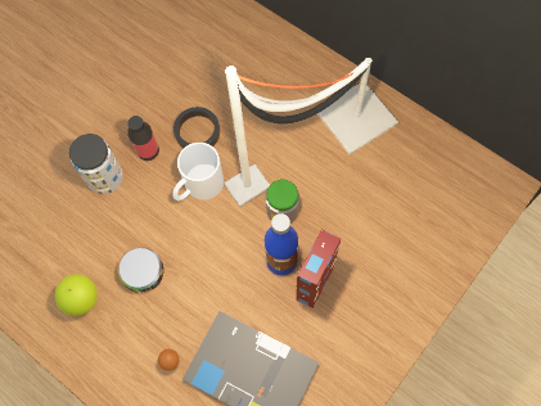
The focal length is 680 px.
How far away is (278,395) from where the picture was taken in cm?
122.3

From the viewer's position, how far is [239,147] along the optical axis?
1189 millimetres

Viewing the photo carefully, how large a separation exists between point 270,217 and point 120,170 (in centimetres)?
31.9

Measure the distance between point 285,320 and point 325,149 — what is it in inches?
14.33

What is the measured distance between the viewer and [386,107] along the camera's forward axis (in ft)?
4.674

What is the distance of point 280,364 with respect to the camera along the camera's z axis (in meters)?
1.242

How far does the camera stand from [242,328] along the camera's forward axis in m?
1.267

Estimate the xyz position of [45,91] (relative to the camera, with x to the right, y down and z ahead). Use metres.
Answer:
(-0.490, -0.242, 1.473)

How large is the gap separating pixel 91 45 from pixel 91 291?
0.577 metres

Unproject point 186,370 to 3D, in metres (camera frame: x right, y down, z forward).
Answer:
(-0.153, 0.308, 1.241)

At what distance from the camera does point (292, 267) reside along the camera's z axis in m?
1.290

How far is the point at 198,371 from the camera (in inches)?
48.83

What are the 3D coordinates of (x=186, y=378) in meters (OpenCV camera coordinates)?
(-0.153, 0.321, 1.237)

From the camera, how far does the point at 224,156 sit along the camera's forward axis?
1409 millimetres

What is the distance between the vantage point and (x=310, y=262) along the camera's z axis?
1134 millimetres

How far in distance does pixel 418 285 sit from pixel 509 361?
0.785 m
